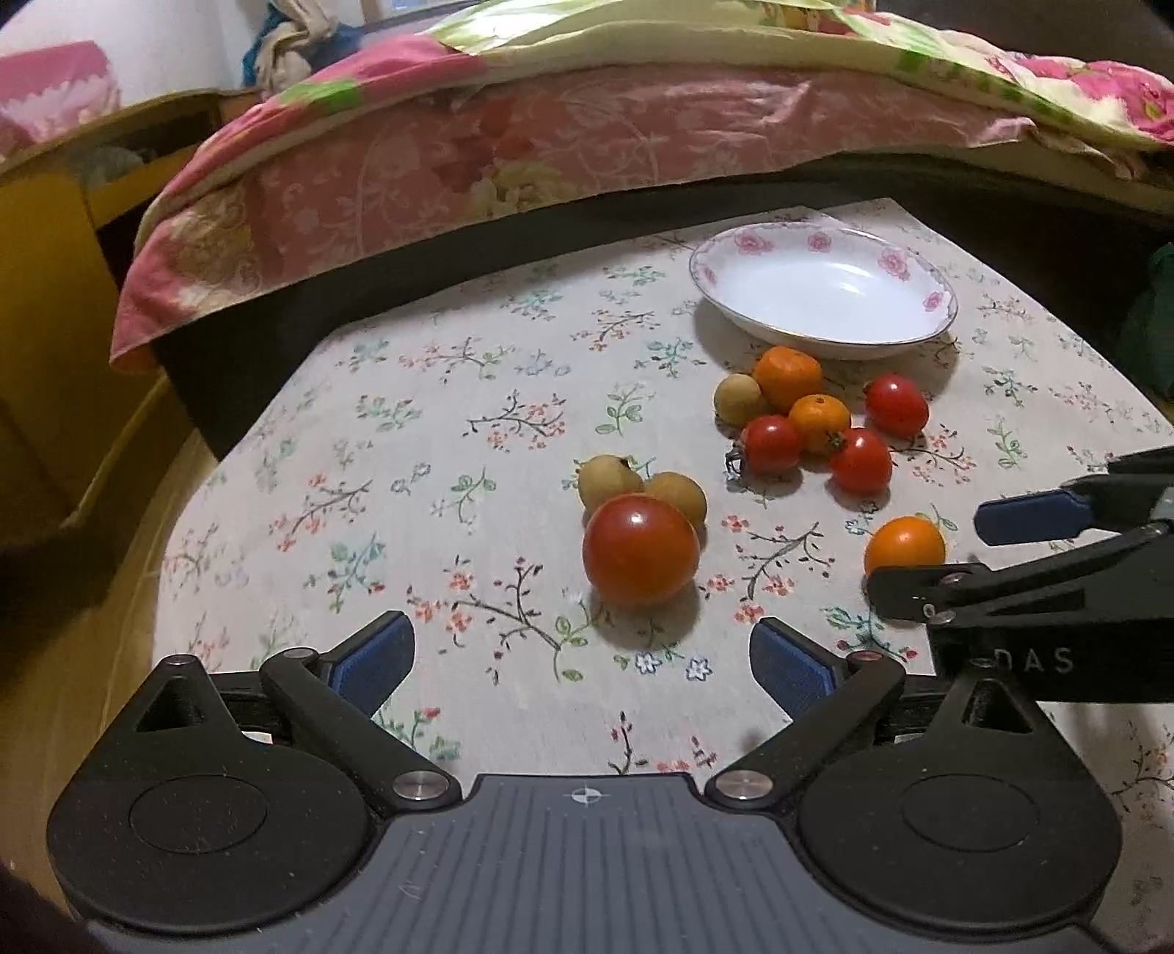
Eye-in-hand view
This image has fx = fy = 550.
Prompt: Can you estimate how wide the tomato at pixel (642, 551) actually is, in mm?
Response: 40

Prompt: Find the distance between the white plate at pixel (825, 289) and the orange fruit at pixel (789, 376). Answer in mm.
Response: 139

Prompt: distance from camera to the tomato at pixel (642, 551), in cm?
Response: 18.1

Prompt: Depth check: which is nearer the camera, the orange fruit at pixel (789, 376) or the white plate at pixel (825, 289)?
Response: orange fruit

